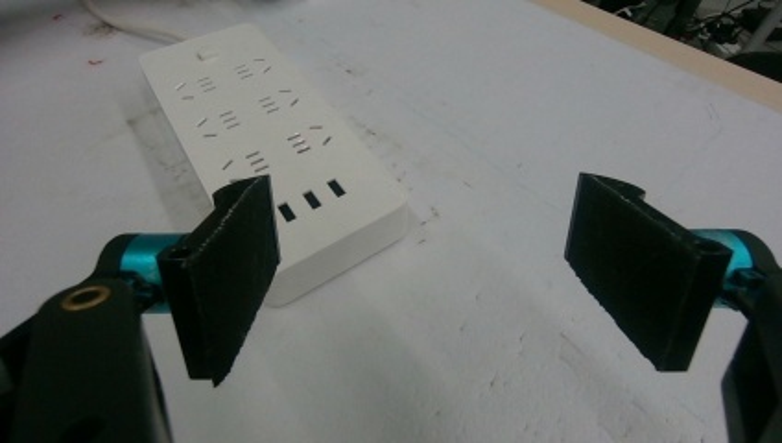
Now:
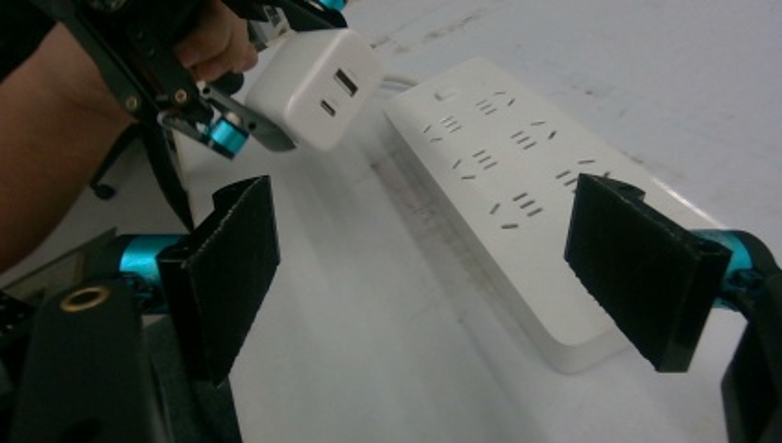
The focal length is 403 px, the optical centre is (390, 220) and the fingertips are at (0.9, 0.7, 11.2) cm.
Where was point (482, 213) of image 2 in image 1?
[215, 168]
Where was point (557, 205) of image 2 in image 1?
[282, 163]
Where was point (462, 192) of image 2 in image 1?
[201, 149]
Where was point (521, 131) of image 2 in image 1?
[268, 97]
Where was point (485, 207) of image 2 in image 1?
[220, 163]
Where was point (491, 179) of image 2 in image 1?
[231, 138]
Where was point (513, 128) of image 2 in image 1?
[262, 93]
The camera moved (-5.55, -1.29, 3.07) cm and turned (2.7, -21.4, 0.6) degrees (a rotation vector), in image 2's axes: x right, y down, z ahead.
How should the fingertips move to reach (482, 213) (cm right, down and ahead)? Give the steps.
Match in image 1: (215, 168)
Lens distortion: small
Corrected for the turn = (215, 168) rotated by (-2.7, 21.4, -0.6) degrees = (375, 192)
Shift in x = 375 - 482 = -107 px
Pixels from centre = 375 - 390 = -15 px
Depth = (focal length · move right - pixels from centre · move ahead) / shift = (403 · (-5.55) - (-15) · 3.07) / (-107) = (-2236.65 - (-46.05)) / (-107) = -2190.6 / (-107) = 20.5 cm
Right of the camera = (x - centre x) · depth / focal length = (482 - 390) · 20.5 / 403 = 4.7 cm
Down from the camera = (y - centre y) · depth / focal length = (213 - 220) · 20.5 / 403 = -0.4 cm
Offset = (right, down, depth) - fingertips = (4.7, -0.4, 20.5) - (0.9, 0.7, 11.2) = (3.8, -1.1, 9.3) cm
Is that point where the fingertips would close? no
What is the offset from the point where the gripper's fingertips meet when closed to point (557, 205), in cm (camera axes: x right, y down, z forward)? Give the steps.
Match in image 1: (282, 163)
Lens distortion: small
Corrected for the turn = (282, 163) rotated by (-2.7, 21.4, -0.6) degrees = (435, 184)
Shift in x = 435 - 557 = -122 px
Pixels from centre = 435 - 390 = 45 px
Depth = (focal length · move right - pixels from centre · move ahead) / shift = (403 · (-5.55) - 45 · 3.07) / (-122) = (-2236.65 - 138.15) / (-122) = -2374.8 / (-122) = 19.5 cm
Right of the camera = (x - centre x) · depth / focal length = (557 - 390) · 19.5 / 403 = 8.1 cm
Down from the camera = (y - centre y) · depth / focal length = (205 - 220) · 19.5 / 403 = -0.7 cm
Offset = (right, down, depth) - fingertips = (8.1, -0.7, 19.5) - (0.9, 0.7, 11.2) = (7.2, -1.4, 8.3) cm
Is that point where the fingertips would close? no
